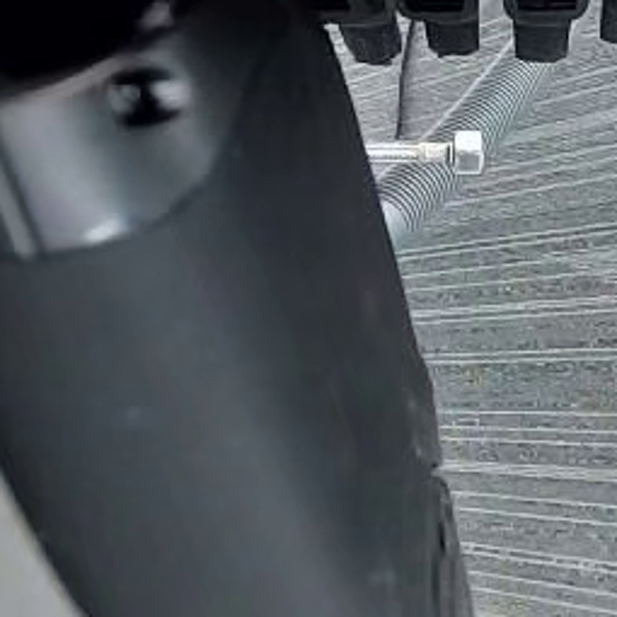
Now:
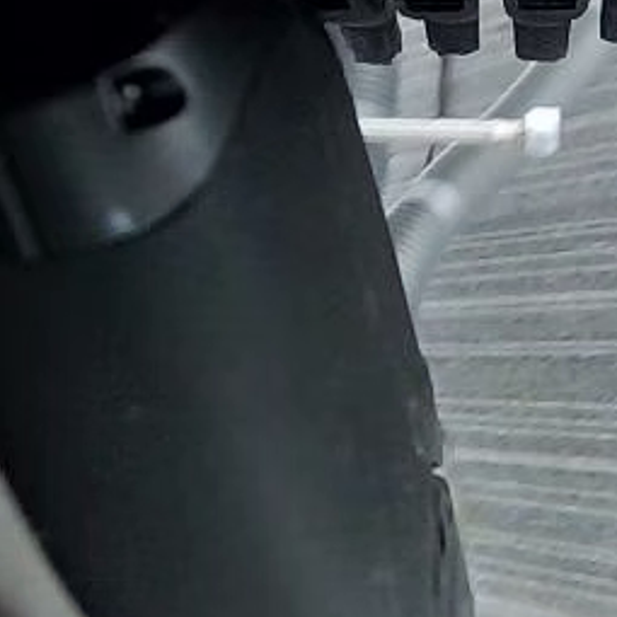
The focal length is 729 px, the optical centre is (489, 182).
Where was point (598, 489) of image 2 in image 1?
[552, 494]
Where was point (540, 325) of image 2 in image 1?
[495, 333]
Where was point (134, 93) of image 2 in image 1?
on the gripper
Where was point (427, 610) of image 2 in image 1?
on the gripper
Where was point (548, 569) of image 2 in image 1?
[504, 574]
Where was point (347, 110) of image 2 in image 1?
on the gripper
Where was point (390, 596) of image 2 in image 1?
on the gripper
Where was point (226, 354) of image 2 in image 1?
on the gripper
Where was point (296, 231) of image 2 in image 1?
on the gripper
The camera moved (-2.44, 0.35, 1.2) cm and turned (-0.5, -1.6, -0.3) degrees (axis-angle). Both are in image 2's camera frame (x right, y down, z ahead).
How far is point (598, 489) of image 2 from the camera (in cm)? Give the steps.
Same point in image 1: (552, 494)
Lens distortion: small
With the camera's turn undone = (552, 494) rotated by (0.5, 1.6, 0.3) degrees = (571, 488)
Shift in x = 571 - 598 = -27 px
Pixels from centre = 571 - 489 = 82 px
Depth = (focal length * move right - pixels from centre * move ahead) / shift = (729 * (-2.44) - 82 * 1.2) / (-27) = (-1778.76 - 98.4) / (-27) = -1877.16 / (-27) = 69.5 cm
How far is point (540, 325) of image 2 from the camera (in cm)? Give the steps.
Same point in image 1: (495, 333)
Lens distortion: small
With the camera's turn undone = (495, 333) rotated by (0.5, 1.6, 0.3) degrees = (515, 327)
Shift in x = 515 - 540 = -25 px
Pixels from centre = 515 - 489 = 26 px
Depth = (focal length * move right - pixels from centre * move ahead) / shift = (729 * (-2.44) - 26 * 1.2) / (-25) = (-1778.76 - 31.2) / (-25) = -1809.96 / (-25) = 72.4 cm
